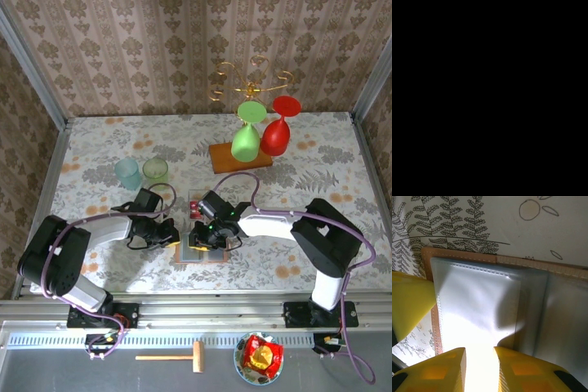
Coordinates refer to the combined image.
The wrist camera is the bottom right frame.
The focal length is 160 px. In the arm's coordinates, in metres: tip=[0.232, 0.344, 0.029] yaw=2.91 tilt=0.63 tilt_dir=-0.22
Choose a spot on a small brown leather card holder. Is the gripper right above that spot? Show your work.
Small brown leather card holder: pixel (469, 257)
Where the gripper would land: (488, 345)
Gap right in the image ≈ -0.017 m
Gap up in the image ≈ 0.052 m
Image right, in the arm's axes = (cos(yaw), sin(yaw)) = (cos(2.91), sin(2.91)) = (-0.973, 0.230)
Image up, in the arm's axes = (-sin(yaw), cos(yaw)) = (-0.230, -0.973)
Move = gap right × image right + gap up × image up = -0.017 × (-0.973, 0.230) + 0.052 × (-0.230, -0.973) = (0.005, -0.055) m
Target = tip + move = (0.232, 0.344) + (0.005, -0.055) = (0.237, 0.289) m
Length of the move = √(0.005² + (-0.055)²) = 0.055 m
Lined up (within 0.02 m)? 0.055 ≥ 0.02, so no
